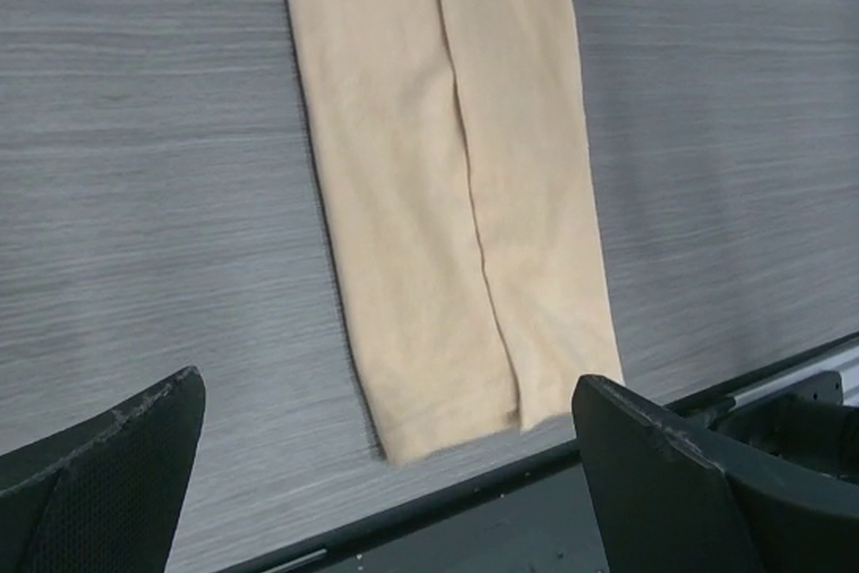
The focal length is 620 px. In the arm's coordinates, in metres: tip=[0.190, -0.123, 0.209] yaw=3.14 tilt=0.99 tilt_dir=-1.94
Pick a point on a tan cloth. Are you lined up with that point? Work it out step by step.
Tan cloth: at (435, 37)
Where the gripper would land, going straight down: (215, 342)
Offset right in the image: about 0.131 m
Offset up in the image: about 0.186 m
Image right, in the arm's axes = (cos(yaw), sin(yaw)) = (cos(3.14), sin(3.14)) = (-1.000, 0.002)
Image up, in the arm's axes = (-sin(yaw), cos(yaw)) = (-0.002, -1.000)
Move = offset right * image right + offset up * image up = 0.131 * (-1.000, 0.002) + 0.186 * (-0.002, -1.000) = (-0.131, -0.186) m
New position = tip + move = (0.190, -0.123) + (-0.131, -0.186) = (0.059, -0.309) m
Distance to move = sqrt((-0.131)^2 + (-0.186)^2) = 0.228 m
Lined up (within 0.02 m)? 0.228 >= 0.02, so no
